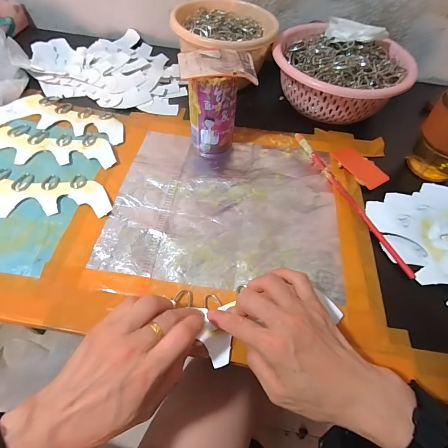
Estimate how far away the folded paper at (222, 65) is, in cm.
37.7
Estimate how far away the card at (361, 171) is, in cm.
44.5
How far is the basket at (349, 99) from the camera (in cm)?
50.4
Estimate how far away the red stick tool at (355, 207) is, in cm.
41.0
